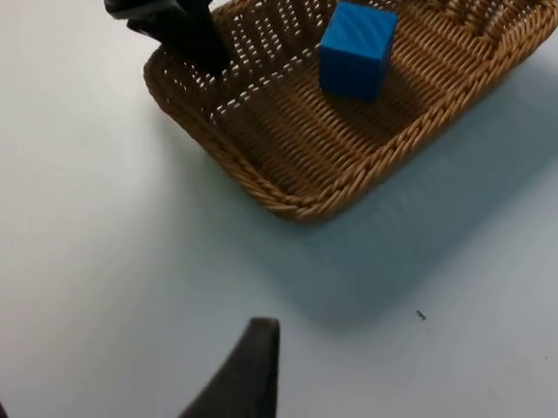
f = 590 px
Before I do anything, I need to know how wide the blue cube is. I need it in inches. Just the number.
2.1
